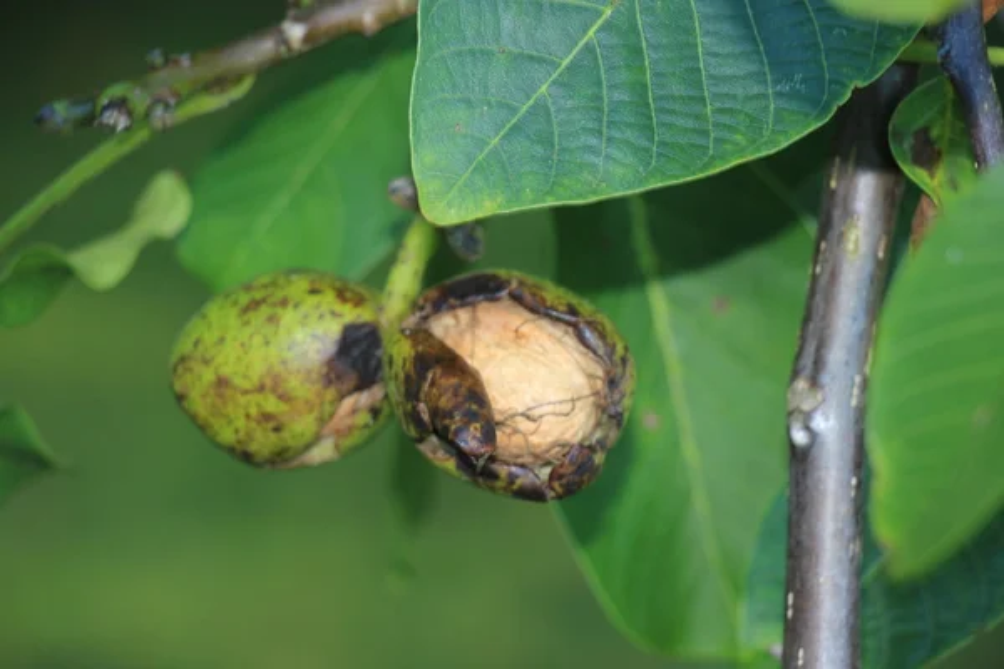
Q: Any idea how far the green walnut husk located at x=511, y=385 is from the surface at x=849, y=457?
[A] 2.7 inches
[B] 1.9 inches
A: [A]
Q: Any idea how far the surface at x=583, y=392 is from the surface at x=534, y=333, in inches?
A: 0.6 inches
Q: In terms of depth, which comes first from the camera: the green walnut husk located at x=511, y=385 or the surface at x=665, y=362?
[A] the green walnut husk located at x=511, y=385
[B] the surface at x=665, y=362
A: [A]
Q: Depth estimate for the surface at x=534, y=333, please.
[A] 6.9 inches
[B] 16.6 inches
[C] 10.7 inches
[D] 4.5 inches
A: [B]
Q: Give me the range from the camera to the surface at x=583, y=392.
[A] 8.1 inches
[B] 16.5 inches
[C] 3.9 inches
A: [B]
Q: Tell me how far into the scene the surface at x=849, y=457 sits, measured from the camera.
[A] 5.0 inches
[B] 16.9 inches
[C] 2.7 inches
[D] 9.2 inches
A: [B]
